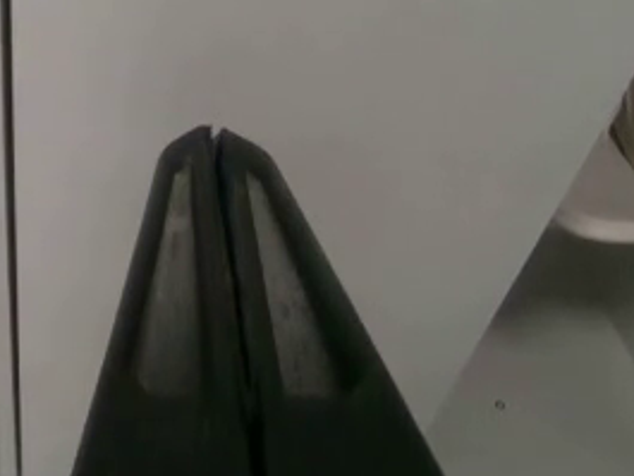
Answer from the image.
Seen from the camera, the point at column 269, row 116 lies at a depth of 28.6 centimeters.
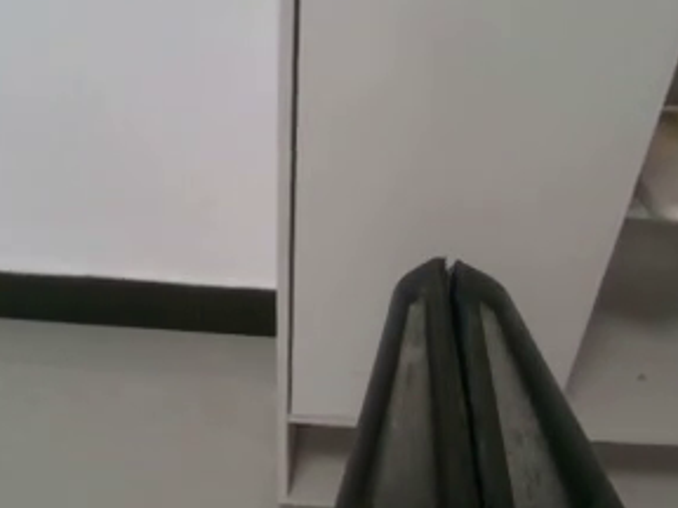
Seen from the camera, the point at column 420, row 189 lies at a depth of 52.5 centimeters.
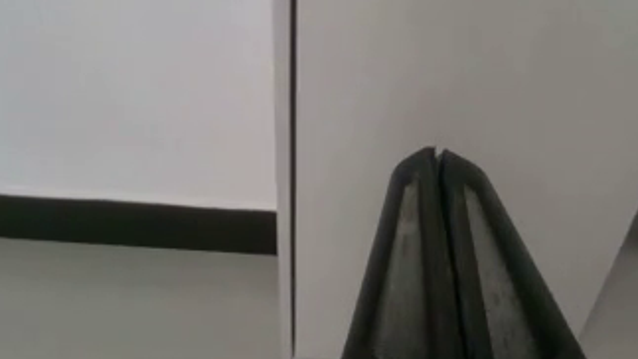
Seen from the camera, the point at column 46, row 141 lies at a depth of 73.8 centimeters.
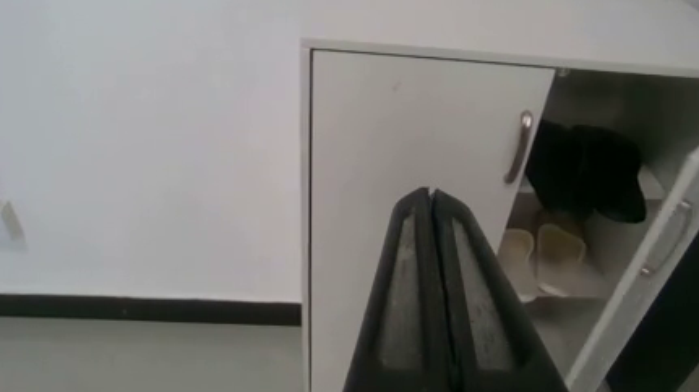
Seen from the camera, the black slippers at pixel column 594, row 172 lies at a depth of 69.3 centimeters.
